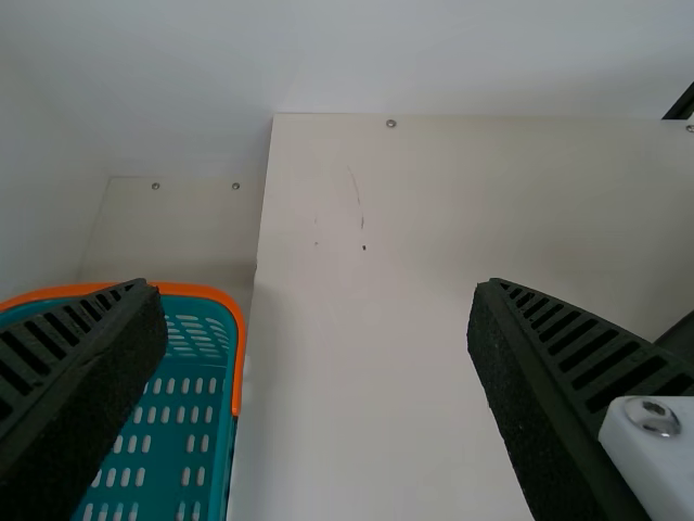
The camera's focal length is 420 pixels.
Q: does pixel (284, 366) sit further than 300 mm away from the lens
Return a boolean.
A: true
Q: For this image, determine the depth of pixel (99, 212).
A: I'd say 703 mm.
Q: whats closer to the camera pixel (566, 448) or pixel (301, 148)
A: Pretty sure it's pixel (566, 448).
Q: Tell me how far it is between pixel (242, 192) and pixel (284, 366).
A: About 379 mm.
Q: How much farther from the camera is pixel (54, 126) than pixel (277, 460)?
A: Roughly 203 mm farther from the camera.
